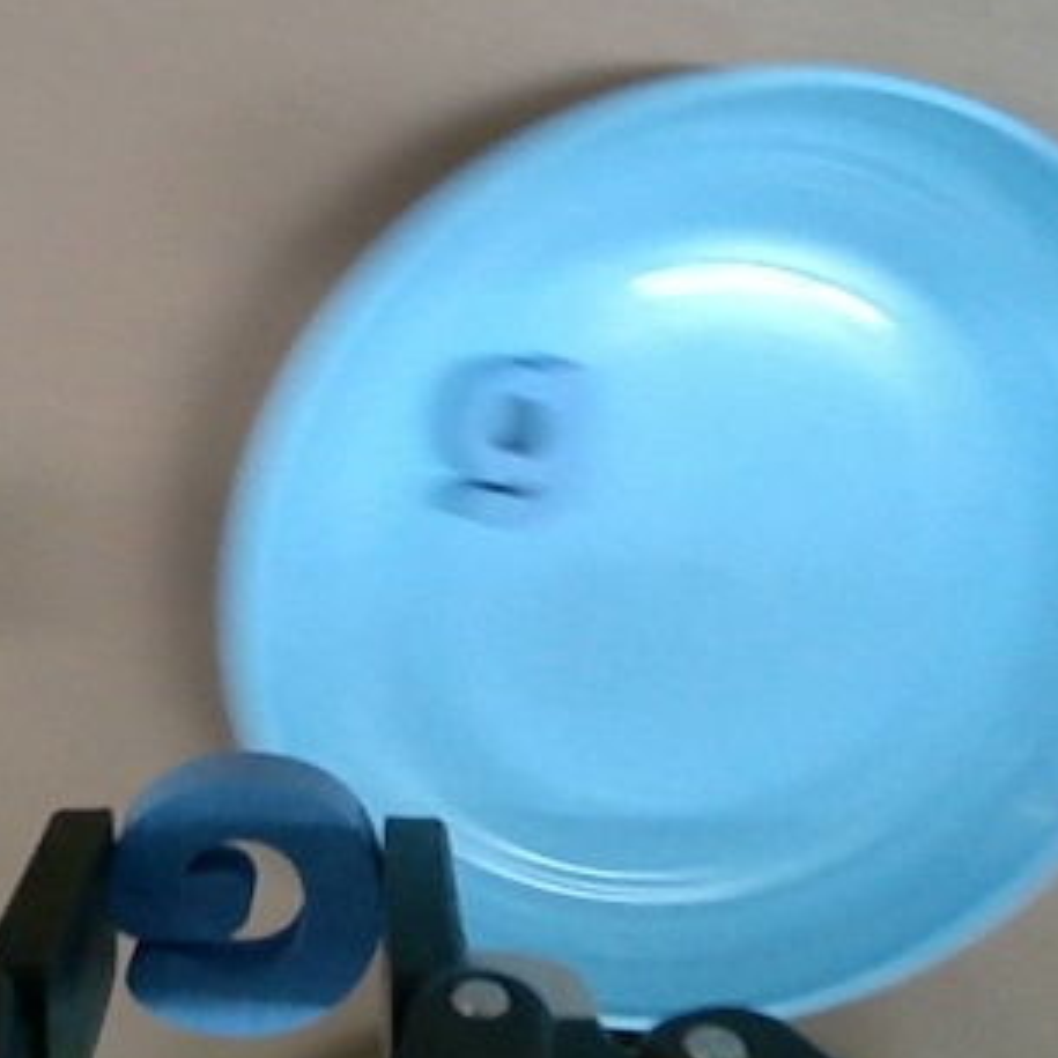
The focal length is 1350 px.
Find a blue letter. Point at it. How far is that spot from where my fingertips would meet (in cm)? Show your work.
Where the fingertips would meet: at (245, 928), depth ≈ 16.4 cm
Blue letter: at (241, 893), depth ≈ 14.8 cm
Ahead = object depth - fingertip depth = 14.8 - 16.4 = -1.6 cm
Right of the fingertips ≈ 0.1 cm
Down from the fingertips ≈ -1.0 cm
Distance = √(ahead² + right² + down²) = √((-1.6)² + 0.1² + (-1.0)²) = 1.9 cm
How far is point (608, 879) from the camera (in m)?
0.290
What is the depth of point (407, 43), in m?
0.246
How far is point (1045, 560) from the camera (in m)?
0.284
